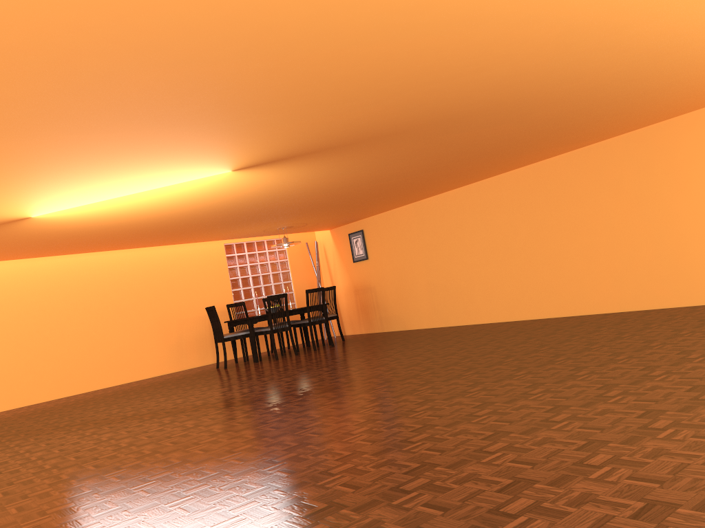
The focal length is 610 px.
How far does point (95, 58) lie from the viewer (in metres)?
2.33

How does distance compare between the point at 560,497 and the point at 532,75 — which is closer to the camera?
the point at 560,497

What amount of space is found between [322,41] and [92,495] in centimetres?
216

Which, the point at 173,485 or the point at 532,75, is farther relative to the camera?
the point at 532,75

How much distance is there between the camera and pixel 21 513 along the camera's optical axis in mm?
2520

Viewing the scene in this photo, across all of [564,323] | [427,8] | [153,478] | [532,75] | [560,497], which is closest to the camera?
[560,497]

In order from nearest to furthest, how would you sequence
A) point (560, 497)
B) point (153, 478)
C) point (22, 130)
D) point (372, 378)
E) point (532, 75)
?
point (560, 497)
point (153, 478)
point (22, 130)
point (532, 75)
point (372, 378)

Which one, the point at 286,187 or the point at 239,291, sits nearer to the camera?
the point at 286,187

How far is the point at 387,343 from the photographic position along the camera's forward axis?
7.17 metres

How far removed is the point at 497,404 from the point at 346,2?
6.40 ft

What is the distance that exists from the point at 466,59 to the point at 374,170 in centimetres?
248

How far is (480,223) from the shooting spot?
291 inches

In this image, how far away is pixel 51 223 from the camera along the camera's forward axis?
5351mm

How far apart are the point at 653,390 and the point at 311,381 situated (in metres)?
2.86

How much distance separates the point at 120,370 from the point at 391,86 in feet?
20.3

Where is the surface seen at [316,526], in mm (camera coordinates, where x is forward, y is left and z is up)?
(1803, 107, -777)

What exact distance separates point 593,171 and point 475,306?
2.24m

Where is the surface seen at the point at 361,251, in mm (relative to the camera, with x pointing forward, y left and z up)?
(9231, -141, 182)

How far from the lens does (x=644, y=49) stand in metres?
3.39

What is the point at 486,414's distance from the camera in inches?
111

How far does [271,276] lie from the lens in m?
9.59

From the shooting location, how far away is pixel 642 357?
3.55 m

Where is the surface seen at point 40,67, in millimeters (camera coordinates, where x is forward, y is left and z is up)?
(2321, 1187, 750)
